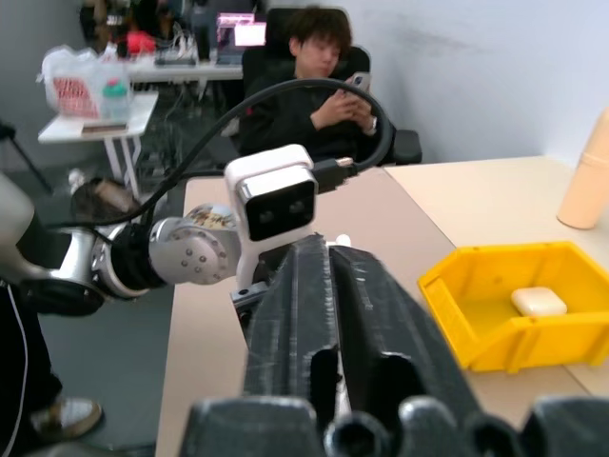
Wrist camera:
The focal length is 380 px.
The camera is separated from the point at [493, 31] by 938 mm.
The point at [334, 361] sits 62 mm from the camera.
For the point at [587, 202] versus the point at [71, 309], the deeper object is the point at [587, 202].
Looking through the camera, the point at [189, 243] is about 299 mm away.
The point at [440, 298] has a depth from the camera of 391 mm.
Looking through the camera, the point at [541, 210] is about 629 mm away.
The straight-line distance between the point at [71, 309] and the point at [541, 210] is 681 mm.
